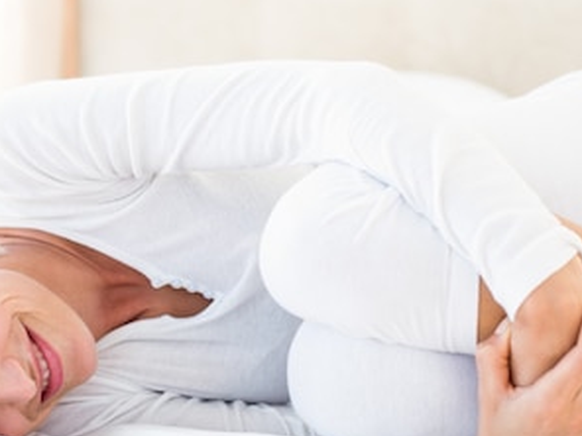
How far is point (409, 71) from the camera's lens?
2783mm

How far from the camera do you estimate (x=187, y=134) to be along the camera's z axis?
1.22 metres

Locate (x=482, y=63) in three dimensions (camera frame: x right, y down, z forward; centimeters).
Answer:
(42, -34, 275)

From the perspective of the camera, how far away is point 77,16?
2894mm

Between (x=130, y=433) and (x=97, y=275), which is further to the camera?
(x=97, y=275)

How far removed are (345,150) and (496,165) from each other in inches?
5.6

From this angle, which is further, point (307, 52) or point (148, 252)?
point (307, 52)

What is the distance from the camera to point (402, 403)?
1.08m

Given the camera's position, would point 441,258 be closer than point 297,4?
Yes

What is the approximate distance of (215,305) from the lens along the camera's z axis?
1.36 meters

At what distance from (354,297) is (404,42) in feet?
5.91

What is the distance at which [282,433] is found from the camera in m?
1.25

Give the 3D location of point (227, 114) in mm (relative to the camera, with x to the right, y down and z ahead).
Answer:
(-62, -100, 1201)

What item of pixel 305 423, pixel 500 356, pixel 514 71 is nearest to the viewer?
pixel 500 356

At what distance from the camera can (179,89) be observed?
1213 mm

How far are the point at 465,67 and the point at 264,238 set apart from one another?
1.71 meters

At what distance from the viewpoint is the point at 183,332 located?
52.8 inches

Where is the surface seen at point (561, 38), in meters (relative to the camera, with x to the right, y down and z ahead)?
(0.59, -0.39, 2.71)

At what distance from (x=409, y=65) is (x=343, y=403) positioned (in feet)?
5.80

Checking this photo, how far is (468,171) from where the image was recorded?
40.8 inches

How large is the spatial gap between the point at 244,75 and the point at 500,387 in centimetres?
40

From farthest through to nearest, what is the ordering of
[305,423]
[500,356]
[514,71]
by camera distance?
1. [514,71]
2. [305,423]
3. [500,356]

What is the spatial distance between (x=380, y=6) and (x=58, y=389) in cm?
177
